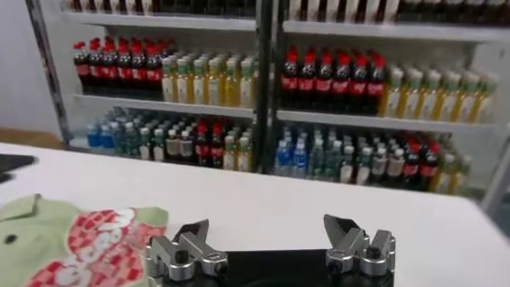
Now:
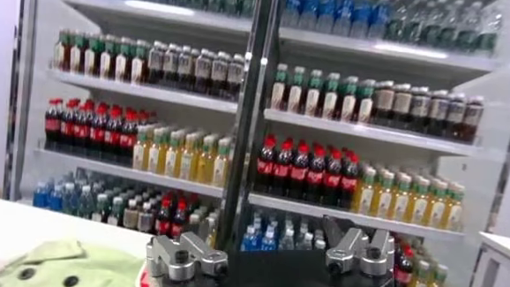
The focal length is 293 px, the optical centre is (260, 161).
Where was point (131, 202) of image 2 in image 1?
[170, 132]
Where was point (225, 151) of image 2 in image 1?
[249, 72]
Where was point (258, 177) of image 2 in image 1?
[283, 93]
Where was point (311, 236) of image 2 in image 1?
[339, 143]
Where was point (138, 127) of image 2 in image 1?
[162, 60]
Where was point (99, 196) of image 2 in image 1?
[141, 130]
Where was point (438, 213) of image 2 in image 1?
[468, 107]
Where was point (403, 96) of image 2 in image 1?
out of view
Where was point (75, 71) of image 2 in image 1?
[87, 9]
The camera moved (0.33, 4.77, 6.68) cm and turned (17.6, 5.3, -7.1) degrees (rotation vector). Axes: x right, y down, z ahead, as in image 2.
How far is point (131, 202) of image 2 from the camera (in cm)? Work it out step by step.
In image 1: (170, 132)
Lens distortion: small
Without the rotation = (170, 132) rotated by (-17.6, -5.3, 7.1) degrees = (137, 210)
Parallax in y = 210 − 202 = 8 px, too small to triangulate
Depth ≈ 129.2 cm
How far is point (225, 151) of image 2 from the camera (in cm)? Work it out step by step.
In image 1: (249, 72)
Lens distortion: small
Without the rotation = (249, 72) rotated by (-17.6, -5.3, 7.1) degrees = (228, 162)
Parallax in y = 162 − 151 = 11 px
Pixels from centre = 162 − 161 = 1 px
Depth = (focal length × move down − pixels from centre × move ahead) / parallax = (293 × 4.77 − 1 × 6.68) / 11 = (1397.61 − 6.68) / 11 = 1390.93 / 11 = 126.4 cm
